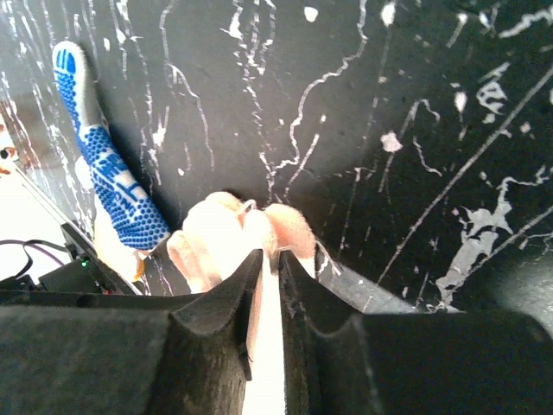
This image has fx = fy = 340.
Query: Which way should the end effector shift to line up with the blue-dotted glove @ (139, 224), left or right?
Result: Left
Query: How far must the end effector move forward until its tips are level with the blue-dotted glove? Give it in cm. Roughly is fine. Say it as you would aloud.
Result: Six centimetres
